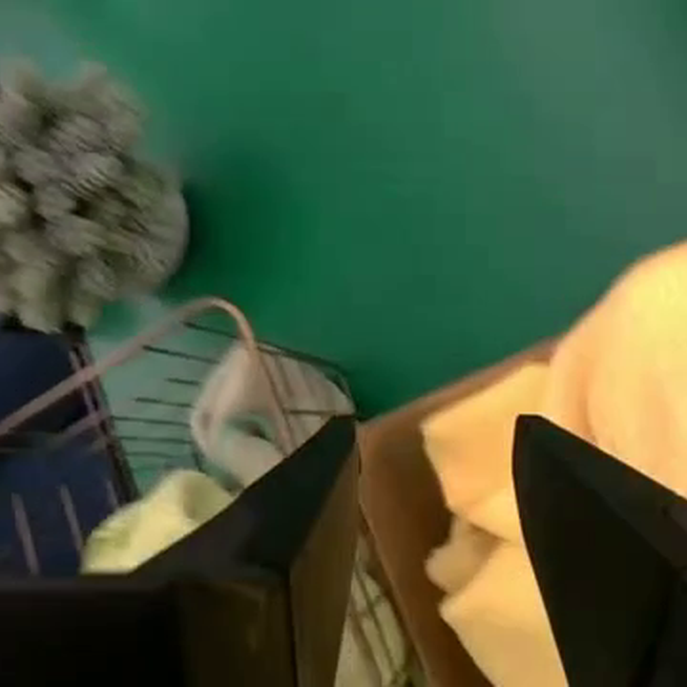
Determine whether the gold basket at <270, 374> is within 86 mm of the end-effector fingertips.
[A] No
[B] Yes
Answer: A
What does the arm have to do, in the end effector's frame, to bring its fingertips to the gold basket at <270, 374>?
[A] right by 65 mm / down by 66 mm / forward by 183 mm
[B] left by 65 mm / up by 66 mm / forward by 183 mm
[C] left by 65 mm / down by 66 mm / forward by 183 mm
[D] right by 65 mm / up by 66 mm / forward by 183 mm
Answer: C
